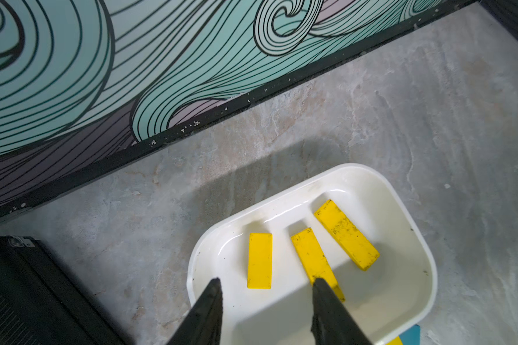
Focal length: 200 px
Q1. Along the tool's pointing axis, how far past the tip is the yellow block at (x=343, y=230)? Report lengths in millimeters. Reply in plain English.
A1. To be level with the yellow block at (x=343, y=230), the gripper must still advance 137mm.

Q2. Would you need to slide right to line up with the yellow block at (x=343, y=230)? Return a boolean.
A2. true

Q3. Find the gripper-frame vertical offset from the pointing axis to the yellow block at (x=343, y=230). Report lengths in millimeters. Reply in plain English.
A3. The TCP, moving up or down in the gripper's own frame to center on the yellow block at (x=343, y=230), needs to go 91mm down.

